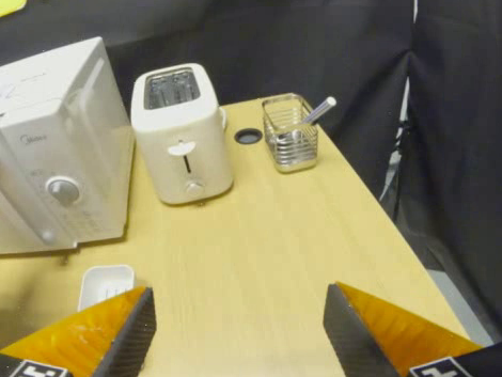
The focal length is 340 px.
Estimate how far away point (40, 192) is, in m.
0.401
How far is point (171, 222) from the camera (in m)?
0.517
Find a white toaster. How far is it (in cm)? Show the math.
Location: (176, 112)
Opposite edges: (136, 144), (226, 123)
Size in pixels = sqrt((226 - 136)^2 + (144 - 123)^2) = 92 px
True size: about 13.2 cm
Distance = focal length * true size / size in pixels = 340 * 13.2 / 92 = 48.8 cm
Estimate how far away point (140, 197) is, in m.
0.575
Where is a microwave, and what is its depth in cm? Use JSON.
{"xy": [20, 131], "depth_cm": 34.3}
